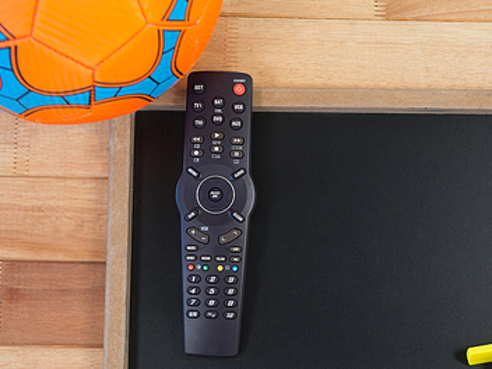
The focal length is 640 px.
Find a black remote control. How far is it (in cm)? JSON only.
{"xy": [215, 208], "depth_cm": 52.6}
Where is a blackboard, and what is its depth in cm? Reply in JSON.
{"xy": [361, 274], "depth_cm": 54.5}
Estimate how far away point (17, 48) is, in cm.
37.5
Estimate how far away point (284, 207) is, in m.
0.55
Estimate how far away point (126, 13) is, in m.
0.38
